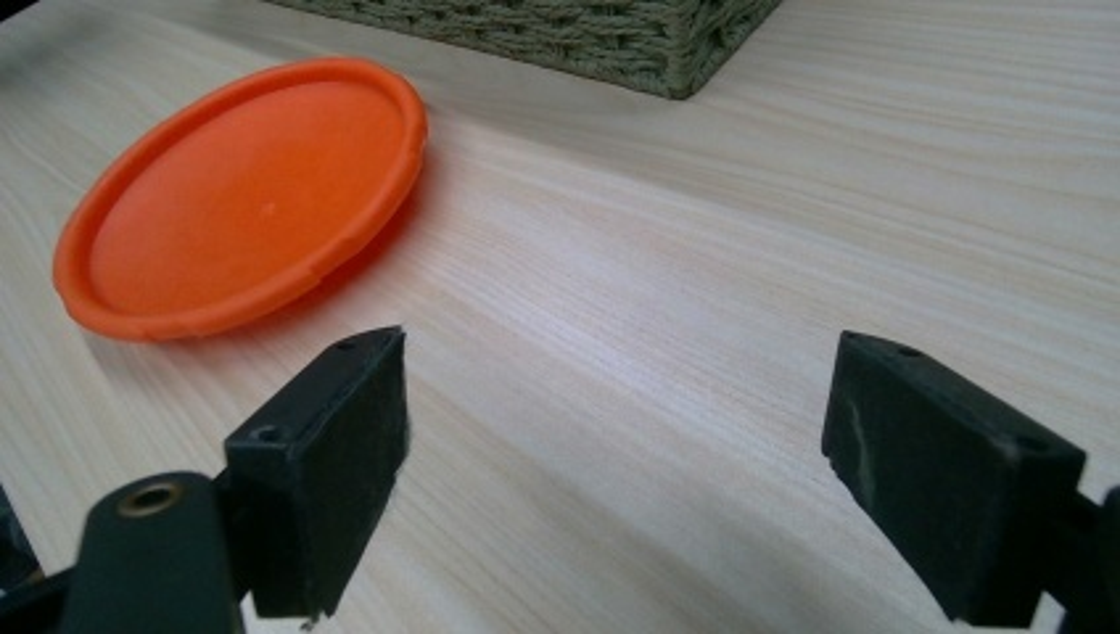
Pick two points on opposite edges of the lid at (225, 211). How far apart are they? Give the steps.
Real span ~ 14.4 cm
Endpoints: (66, 307), (415, 98)
Span in pixels = sqrt((415 - 66)**2 + (307 - 98)**2) = 407 px
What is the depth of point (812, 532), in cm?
12.5
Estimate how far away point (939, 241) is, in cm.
15.9
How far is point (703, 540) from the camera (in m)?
0.13
